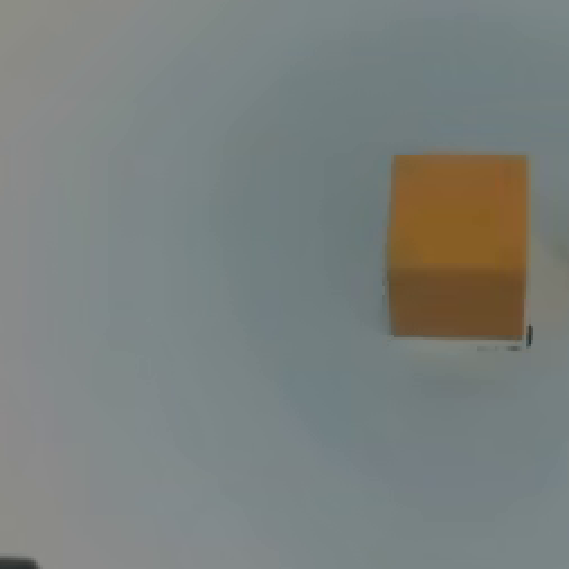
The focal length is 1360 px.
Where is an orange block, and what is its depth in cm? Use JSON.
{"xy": [459, 241], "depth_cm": 38.2}
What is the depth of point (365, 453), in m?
0.412
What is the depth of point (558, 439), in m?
0.411
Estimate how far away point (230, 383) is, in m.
0.426
